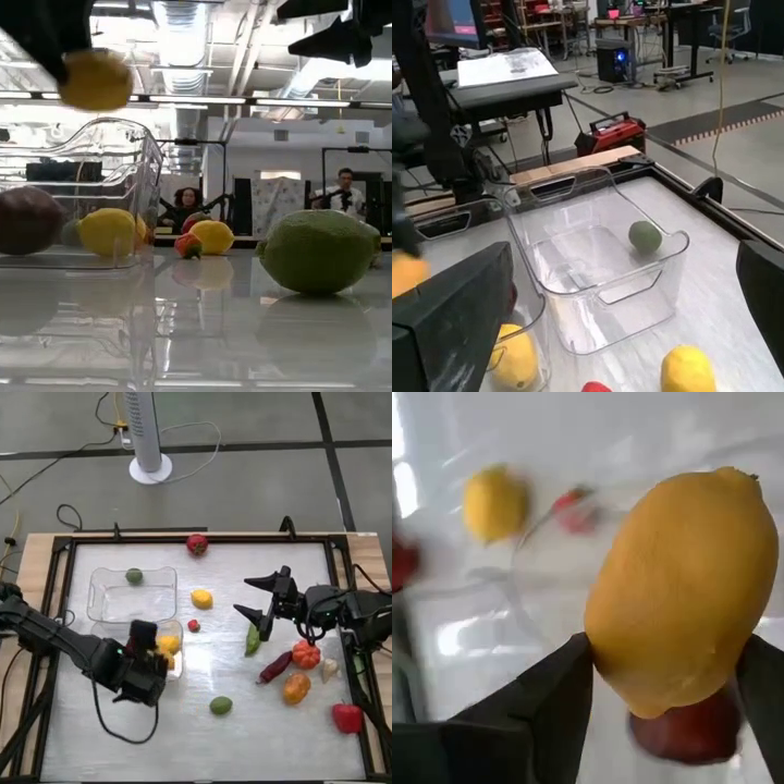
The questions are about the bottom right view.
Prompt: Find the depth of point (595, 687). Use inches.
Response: 12.6

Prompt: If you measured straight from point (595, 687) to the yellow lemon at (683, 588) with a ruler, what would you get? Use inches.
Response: 10.2

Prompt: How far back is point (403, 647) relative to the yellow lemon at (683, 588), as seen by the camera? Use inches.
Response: 15.4

